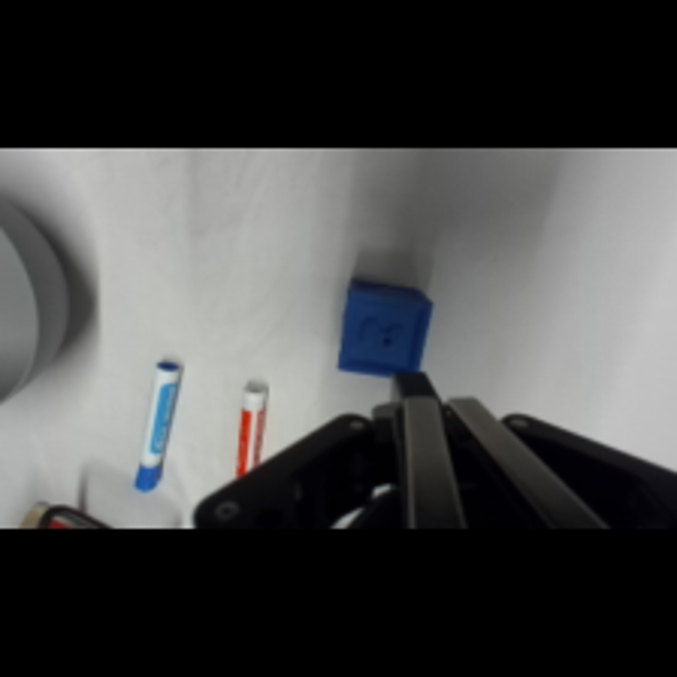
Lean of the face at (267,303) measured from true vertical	90 deg
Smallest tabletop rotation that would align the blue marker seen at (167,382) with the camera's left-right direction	73 deg
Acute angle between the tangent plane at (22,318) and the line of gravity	89 deg
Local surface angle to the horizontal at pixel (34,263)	73 deg
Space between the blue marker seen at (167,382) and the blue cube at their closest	13.4 cm
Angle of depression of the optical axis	75 deg
